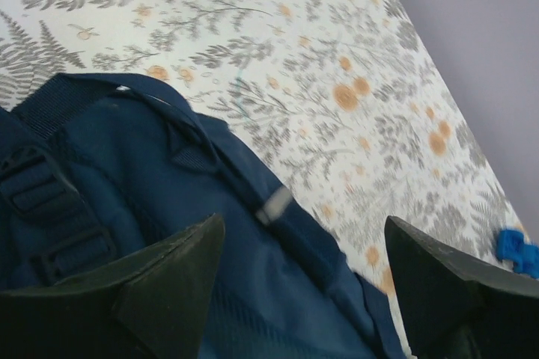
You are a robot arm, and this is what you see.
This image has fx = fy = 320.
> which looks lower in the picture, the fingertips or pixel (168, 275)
pixel (168, 275)
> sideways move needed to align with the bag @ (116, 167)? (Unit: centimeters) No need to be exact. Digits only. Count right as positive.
-12
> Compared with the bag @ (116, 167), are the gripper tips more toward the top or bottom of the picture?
bottom
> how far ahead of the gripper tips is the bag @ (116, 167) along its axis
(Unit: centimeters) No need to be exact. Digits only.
5
